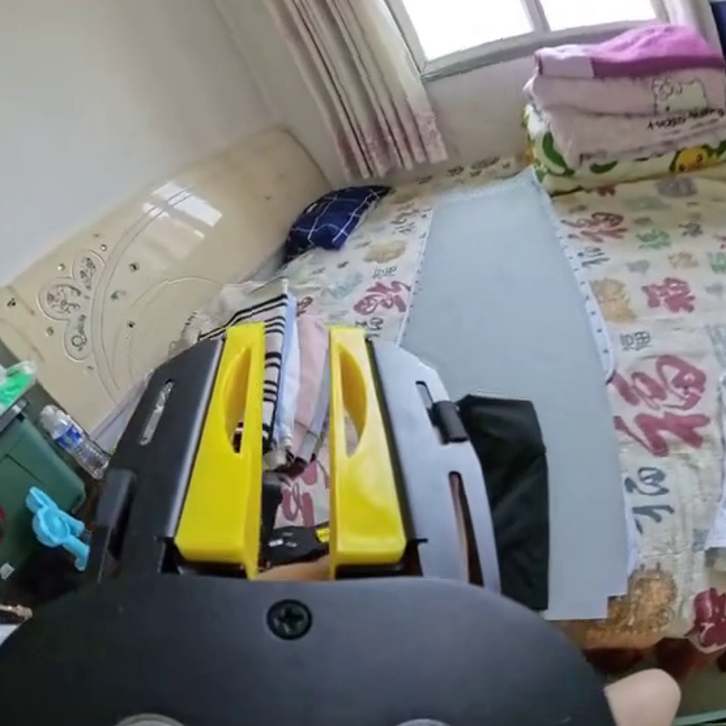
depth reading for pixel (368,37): 150 cm
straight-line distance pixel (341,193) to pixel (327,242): 51 cm
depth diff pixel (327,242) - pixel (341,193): -30 cm
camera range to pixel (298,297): 145 cm
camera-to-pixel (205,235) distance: 154 cm
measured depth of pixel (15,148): 82 cm
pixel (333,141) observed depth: 203 cm
